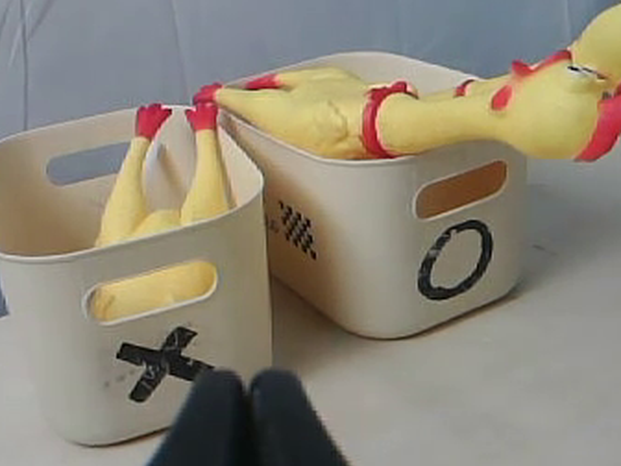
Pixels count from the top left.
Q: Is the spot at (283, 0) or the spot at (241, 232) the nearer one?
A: the spot at (241, 232)
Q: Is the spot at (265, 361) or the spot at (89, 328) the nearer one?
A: the spot at (89, 328)
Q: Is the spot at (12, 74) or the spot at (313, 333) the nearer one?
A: the spot at (313, 333)
